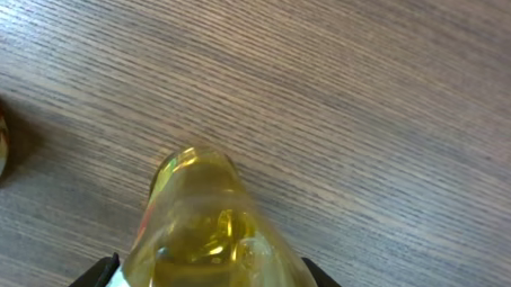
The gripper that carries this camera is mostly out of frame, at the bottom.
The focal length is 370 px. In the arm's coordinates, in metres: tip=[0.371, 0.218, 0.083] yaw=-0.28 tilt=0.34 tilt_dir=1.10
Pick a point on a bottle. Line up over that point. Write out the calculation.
Bottle: at (213, 284)
Spot straight below the gripper: (194, 191)
Offset right in the image ≈ 0.000 m
Offset up in the image ≈ 0.011 m (measured parallel to the ground, though from here the point appears below the landing spot)
Image right, in the arm's axes = (cos(yaw), sin(yaw)) = (cos(-0.28), sin(-0.28)) = (0.961, -0.276)
Image up, in the arm's axes = (-sin(yaw), cos(yaw)) = (0.276, 0.961)
Move = offset right × image right + offset up × image up = 0.000 × (0.961, -0.276) + 0.011 × (0.276, 0.961) = (0.003, 0.011) m
Target = tip + move = (0.371, 0.218) + (0.003, 0.011) = (0.374, 0.229) m
Length of the move = √(0.003² + 0.011²) = 0.011 m
Lined up before the move (within 0.02 m)? 0.011 < 0.02, so yes
